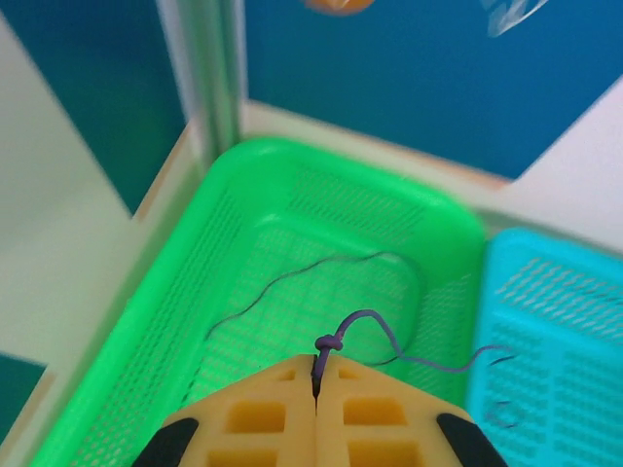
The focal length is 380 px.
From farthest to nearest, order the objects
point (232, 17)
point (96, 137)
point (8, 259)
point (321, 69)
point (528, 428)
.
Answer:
point (528, 428)
point (321, 69)
point (232, 17)
point (96, 137)
point (8, 259)

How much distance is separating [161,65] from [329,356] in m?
0.243

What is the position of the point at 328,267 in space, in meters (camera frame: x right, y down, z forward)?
(0.018, 0.036, 0.410)

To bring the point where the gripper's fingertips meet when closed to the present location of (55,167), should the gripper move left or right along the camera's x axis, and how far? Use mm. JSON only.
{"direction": "left", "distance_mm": 128}

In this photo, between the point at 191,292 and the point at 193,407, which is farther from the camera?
the point at 191,292

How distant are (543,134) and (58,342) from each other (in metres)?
0.363

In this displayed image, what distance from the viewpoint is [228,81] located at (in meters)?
0.314

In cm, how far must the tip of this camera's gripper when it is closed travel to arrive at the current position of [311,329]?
29.2

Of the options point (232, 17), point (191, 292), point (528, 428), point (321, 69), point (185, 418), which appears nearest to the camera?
point (185, 418)

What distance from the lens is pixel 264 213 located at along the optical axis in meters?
0.418

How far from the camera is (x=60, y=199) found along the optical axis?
198 millimetres

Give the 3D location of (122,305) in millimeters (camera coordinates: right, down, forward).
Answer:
(-146, 56, 293)

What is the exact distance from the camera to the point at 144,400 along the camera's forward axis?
305mm

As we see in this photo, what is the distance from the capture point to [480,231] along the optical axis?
0.343 m

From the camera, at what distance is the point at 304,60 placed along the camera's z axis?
0.950 feet

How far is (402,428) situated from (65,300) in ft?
0.762

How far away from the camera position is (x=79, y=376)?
0.862 ft

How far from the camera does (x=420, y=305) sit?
395 mm

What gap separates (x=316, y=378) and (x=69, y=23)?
0.189 meters

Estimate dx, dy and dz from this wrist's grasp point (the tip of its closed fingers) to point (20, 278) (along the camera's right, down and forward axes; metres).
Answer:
(-0.145, -0.012, 0.093)

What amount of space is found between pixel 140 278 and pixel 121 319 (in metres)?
0.050

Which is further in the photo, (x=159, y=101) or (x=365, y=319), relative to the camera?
(x=365, y=319)

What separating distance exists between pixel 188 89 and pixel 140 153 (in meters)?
0.070

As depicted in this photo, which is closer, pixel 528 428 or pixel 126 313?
pixel 126 313

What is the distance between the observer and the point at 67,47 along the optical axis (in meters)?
0.172

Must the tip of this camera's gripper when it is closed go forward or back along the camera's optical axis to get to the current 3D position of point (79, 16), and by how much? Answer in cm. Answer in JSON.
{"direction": "forward", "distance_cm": 7.9}

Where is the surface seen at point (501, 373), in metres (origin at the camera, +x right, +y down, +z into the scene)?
(0.189, 0.140, 0.379)
